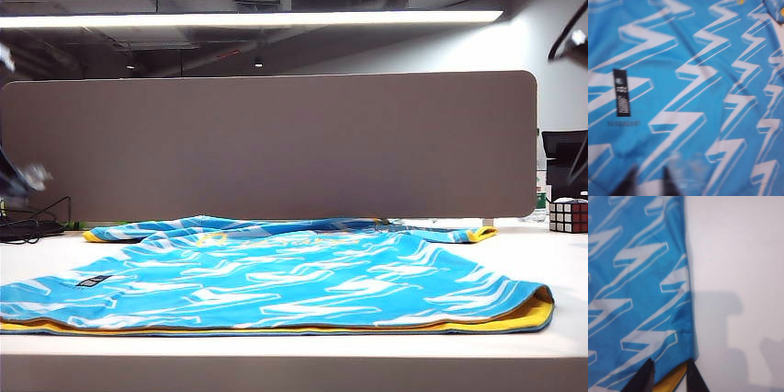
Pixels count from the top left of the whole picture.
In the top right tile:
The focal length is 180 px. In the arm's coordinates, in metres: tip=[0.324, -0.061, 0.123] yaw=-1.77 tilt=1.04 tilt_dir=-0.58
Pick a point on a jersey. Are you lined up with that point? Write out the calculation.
Jersey: pixel (689, 102)
Where the gripper would land if lowered straight down: (601, 175)
Error right in the image: about 0.099 m
Error up in the image: about 0.095 m
Image right, in the arm's axes = (cos(yaw), sin(yaw)) = (cos(-1.77), sin(-1.77)) = (-0.198, -0.980)
Image up, in the arm's axes = (-sin(yaw), cos(yaw)) = (0.980, -0.198)
Move = error right * image right + error up * image up = 0.099 * (-0.198, -0.980) + 0.095 * (0.980, -0.198) = (0.073, -0.116) m
Goal = tip + move = (0.324, -0.061) + (0.073, -0.116) = (0.397, -0.177) m
Distance to move = sqrt(0.073^2 + (-0.116)^2) = 0.137 m
Lined up (within 0.02 m)? 0.137 >= 0.02, so no
